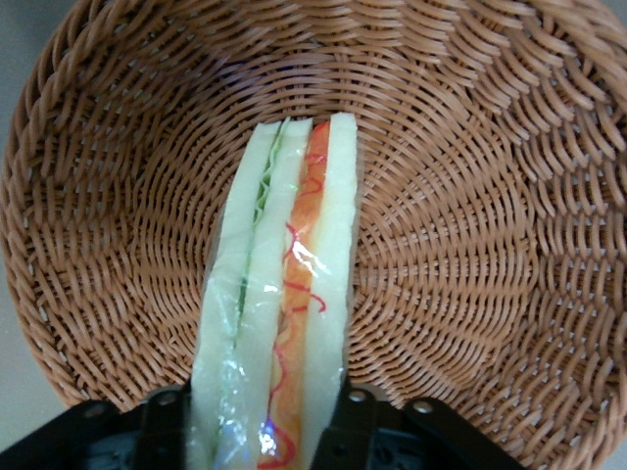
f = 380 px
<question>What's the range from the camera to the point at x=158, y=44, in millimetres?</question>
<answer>159 millimetres.</answer>
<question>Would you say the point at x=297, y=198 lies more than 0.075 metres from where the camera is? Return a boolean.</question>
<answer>True</answer>
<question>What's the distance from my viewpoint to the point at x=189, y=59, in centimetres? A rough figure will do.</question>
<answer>17 centimetres.</answer>
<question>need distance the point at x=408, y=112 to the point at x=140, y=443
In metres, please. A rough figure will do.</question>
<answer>0.16 metres.</answer>
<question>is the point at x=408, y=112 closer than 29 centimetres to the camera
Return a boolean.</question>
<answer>True</answer>
